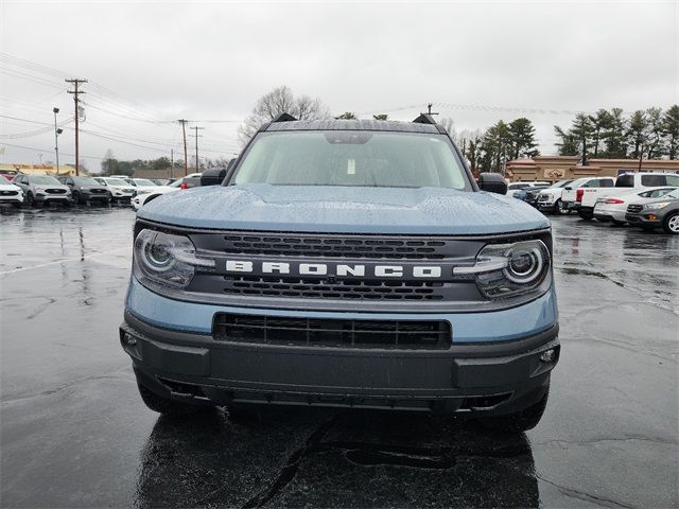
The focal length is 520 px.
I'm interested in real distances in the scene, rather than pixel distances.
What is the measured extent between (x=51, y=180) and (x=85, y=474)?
98.3ft

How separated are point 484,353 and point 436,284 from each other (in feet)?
1.11

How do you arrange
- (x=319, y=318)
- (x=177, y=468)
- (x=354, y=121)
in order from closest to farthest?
(x=319, y=318)
(x=177, y=468)
(x=354, y=121)

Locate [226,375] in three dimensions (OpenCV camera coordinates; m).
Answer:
(-0.47, 0.51, 2.19)

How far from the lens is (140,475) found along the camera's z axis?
2.51m

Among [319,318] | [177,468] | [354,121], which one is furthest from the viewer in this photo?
[354,121]

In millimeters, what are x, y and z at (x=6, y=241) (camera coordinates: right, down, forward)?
(-7776, -310, 12273)

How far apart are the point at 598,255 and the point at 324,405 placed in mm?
10625

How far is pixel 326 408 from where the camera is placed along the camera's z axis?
7.78ft

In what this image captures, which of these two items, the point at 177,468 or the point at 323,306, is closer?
the point at 323,306

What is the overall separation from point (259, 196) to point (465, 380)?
138 cm

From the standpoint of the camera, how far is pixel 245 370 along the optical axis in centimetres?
217

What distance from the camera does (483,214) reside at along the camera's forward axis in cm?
240

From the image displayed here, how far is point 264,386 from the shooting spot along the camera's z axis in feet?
7.16

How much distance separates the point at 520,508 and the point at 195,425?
69.1 inches

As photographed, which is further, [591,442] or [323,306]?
[591,442]

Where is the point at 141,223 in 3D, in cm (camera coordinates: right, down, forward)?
(-94, -15, 249)

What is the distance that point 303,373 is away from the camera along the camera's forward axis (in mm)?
2146

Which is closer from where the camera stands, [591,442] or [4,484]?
[4,484]

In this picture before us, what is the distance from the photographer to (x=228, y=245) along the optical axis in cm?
226

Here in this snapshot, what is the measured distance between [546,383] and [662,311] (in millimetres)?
4554

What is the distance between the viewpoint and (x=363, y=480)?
2.47 meters

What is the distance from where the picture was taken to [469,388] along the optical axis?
2.15 m
